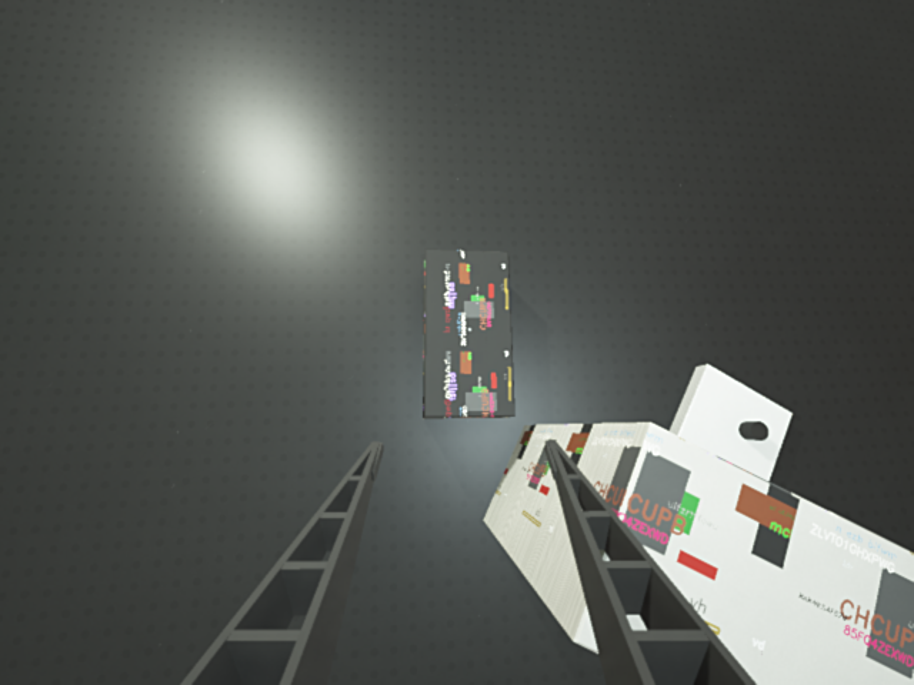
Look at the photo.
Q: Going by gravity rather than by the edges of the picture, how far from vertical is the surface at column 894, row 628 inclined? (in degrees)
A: about 90 degrees
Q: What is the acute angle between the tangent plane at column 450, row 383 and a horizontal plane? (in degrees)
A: about 0 degrees
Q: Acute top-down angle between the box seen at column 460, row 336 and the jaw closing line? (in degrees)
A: about 90 degrees
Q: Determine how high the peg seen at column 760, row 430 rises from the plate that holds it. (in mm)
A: about 11 mm
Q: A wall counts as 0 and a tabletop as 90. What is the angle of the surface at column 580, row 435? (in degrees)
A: about 0 degrees
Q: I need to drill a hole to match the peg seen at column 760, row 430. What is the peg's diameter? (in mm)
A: about 13 mm
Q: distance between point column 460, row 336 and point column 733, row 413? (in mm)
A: about 206 mm
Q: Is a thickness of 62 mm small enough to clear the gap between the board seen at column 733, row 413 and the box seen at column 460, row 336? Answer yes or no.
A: yes
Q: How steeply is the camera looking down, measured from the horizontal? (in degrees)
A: about 77 degrees
